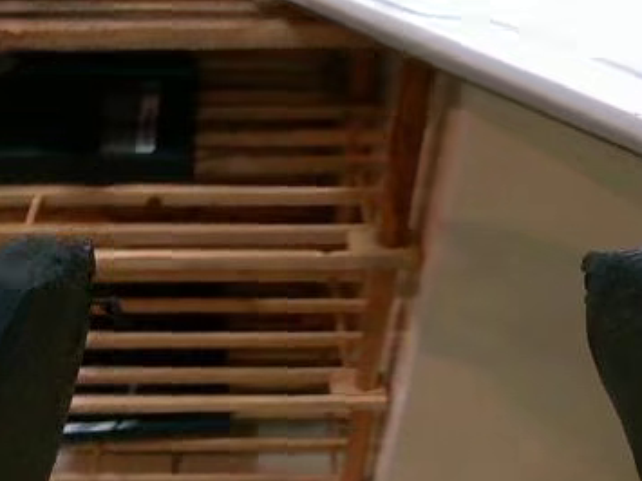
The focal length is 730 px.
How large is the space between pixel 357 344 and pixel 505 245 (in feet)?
0.77

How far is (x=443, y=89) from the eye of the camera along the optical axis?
18.19 inches

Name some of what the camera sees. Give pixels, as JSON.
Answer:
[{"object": "dark flat box", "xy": [44, 122]}]

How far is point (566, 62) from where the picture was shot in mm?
236

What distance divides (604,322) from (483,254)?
0.44 meters

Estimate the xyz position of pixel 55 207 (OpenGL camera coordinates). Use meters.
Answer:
(-0.210, 0.026, -0.569)

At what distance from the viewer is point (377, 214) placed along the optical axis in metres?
0.58

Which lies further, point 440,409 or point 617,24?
point 440,409

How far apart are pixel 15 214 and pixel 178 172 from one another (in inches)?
5.23

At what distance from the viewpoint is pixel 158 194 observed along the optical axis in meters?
0.57

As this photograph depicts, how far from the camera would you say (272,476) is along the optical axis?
0.89 m

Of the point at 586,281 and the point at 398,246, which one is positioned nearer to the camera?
the point at 586,281

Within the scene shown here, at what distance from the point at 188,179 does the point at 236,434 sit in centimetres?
43.9

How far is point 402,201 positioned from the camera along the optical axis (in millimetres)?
533

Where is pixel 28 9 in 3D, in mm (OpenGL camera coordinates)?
(-173, 136, -417)

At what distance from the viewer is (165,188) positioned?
569 millimetres

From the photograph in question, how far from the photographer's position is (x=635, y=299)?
3.53 inches

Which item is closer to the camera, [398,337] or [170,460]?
[398,337]
